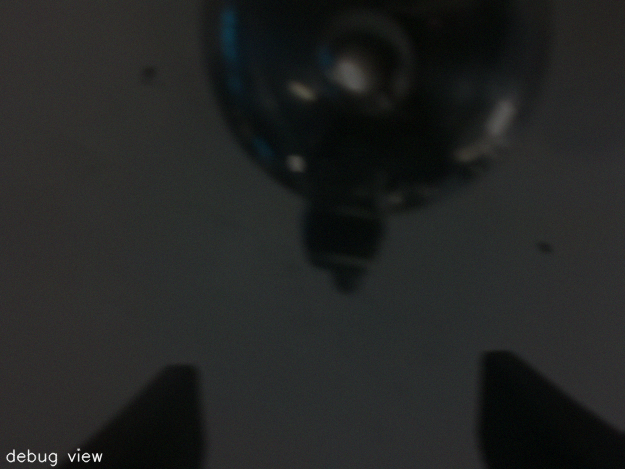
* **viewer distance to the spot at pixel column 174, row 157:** 0.235 metres.
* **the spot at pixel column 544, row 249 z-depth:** 0.222 metres.
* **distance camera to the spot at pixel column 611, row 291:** 0.223 metres.
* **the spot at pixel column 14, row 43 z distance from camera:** 0.235 metres.
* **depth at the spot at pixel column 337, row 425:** 0.259 metres.
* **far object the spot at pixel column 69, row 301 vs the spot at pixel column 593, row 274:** The spot at pixel column 69, row 301.
